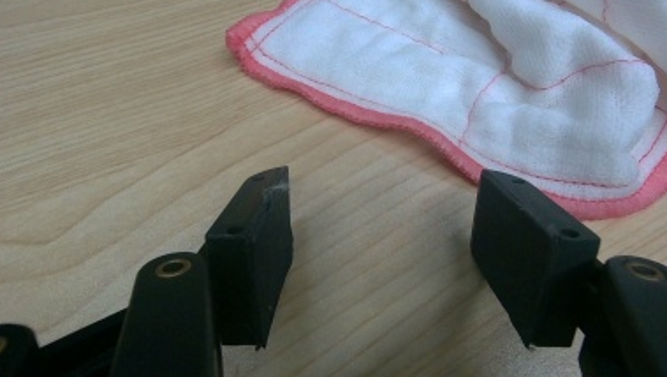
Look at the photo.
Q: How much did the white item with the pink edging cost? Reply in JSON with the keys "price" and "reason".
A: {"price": null, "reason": "The photo shows no price, so I can't tell what it cost."}
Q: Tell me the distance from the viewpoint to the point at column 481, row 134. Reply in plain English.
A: About 120 millimeters.
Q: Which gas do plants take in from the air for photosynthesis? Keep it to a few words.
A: Carbon dioxide
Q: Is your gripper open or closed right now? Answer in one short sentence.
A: My gripper is open, with a clear gap between its fingers.
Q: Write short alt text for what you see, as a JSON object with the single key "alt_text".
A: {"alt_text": "Two black gripper fingers over a light wood-grain surface, with a white cloth edged in pink beyond them."}
